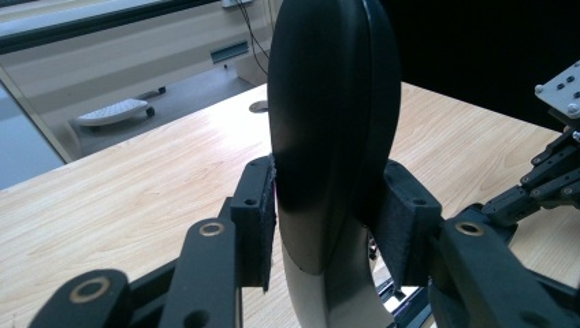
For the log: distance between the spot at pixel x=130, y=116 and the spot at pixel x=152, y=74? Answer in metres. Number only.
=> 0.51
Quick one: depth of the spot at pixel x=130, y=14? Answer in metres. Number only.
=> 0.98
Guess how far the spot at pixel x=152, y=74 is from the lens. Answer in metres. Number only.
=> 1.42
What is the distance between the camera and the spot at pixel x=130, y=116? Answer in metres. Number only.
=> 1.80
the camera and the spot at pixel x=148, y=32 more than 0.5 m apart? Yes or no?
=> yes
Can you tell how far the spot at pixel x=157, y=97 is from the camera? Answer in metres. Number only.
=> 2.06
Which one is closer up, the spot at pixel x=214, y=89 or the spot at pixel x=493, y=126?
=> spot at pixel x=493, y=126
